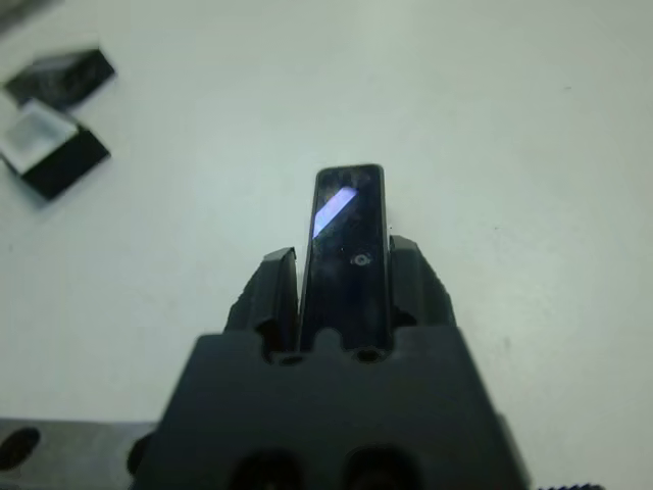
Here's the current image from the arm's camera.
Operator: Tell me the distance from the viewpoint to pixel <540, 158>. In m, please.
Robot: 0.135
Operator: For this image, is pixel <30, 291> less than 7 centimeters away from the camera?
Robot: nope
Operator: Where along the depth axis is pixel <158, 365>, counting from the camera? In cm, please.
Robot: 12.2
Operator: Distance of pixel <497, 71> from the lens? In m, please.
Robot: 0.168
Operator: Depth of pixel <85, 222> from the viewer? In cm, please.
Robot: 18.0
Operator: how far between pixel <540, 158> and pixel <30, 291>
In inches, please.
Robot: 10.5
